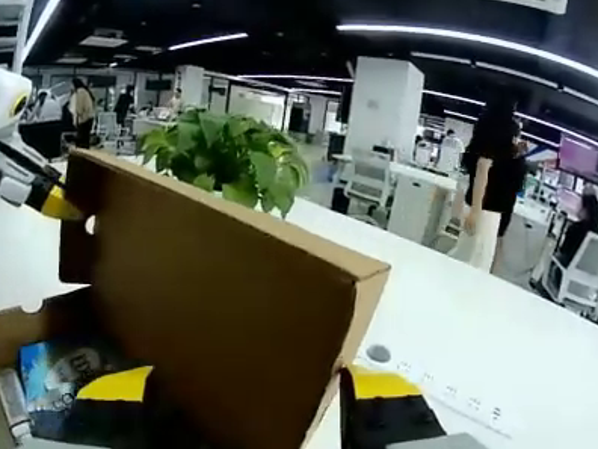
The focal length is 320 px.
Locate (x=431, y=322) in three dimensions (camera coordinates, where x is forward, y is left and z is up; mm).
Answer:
(540, -252, -178)

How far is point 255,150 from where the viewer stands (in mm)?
626

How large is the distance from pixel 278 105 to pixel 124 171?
239.59 inches

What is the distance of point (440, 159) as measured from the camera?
5.12m

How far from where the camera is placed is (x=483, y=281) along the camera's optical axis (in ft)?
2.52

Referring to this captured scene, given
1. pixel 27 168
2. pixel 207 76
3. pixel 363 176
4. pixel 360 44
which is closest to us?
pixel 27 168

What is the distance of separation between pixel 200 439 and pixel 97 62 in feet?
23.92

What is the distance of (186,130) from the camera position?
55.7cm

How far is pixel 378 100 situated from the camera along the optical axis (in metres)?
5.18

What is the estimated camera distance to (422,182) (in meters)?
2.88

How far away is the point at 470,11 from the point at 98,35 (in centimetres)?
594.6

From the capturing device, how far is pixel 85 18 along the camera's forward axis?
3.47 metres

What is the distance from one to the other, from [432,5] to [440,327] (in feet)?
11.99

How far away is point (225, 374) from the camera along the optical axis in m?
0.18

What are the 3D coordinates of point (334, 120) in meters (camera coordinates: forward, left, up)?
(5.681, -0.698, 1.922)

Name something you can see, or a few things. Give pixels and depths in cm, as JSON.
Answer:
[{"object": "shoe box", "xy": [203, 374], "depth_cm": 19.1}]

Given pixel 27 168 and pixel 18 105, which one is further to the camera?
pixel 27 168

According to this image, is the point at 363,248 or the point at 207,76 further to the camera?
the point at 207,76
